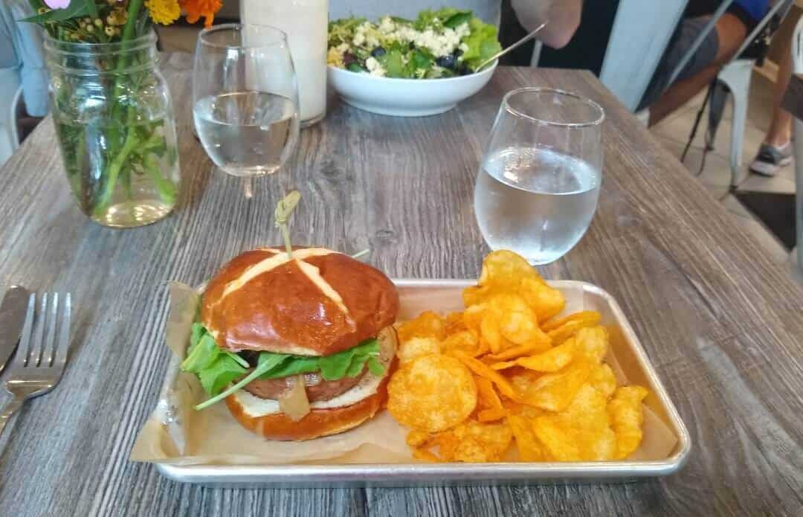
Prompt: Which is nearer in depth, the metal serving tray or the mason jar vase? Reply in plain English.
Response: Weighing the metal serving tray against the mason jar vase for camera distance, the nearer is the metal serving tray.

Prompt: Guess how far the pile of potato chips is from the lens. Reply in plain English.
Response: The picture puts the pile of potato chips at a depth of 0.627 m.

Prompt: For the stemless wine glass with water at [540, 174] and the spot at pixel [546, 375], how much farther from the camera is the first? Reply in plain English.
Response: The depth of the stemless wine glass with water at [540, 174] minus the depth of the spot at pixel [546, 375] comes out to 0.132 m.

Prompt: For this image, determine the depth of the parchment paper liner. Reply in plain English.
Response: The camera is separated from the parchment paper liner by 0.599 m.

Prompt: Is the spot at pixel [777, 385] more in the foreground than the spot at pixel [231, 153]? (yes/no)
Response: Yes

Prompt: Depth to the spot at pixel [68, 106], please. Reply in plain English.
Response: The spot at pixel [68, 106] lies at roughly 0.724 m from the camera.

Prompt: What is the true 3D distance from the mason jar vase at [114, 129] to the pile of potato chips at [511, 378]? Reply in plain English.
Response: The segment joining the mason jar vase at [114, 129] and the pile of potato chips at [511, 378] has a length of 0.367 m.

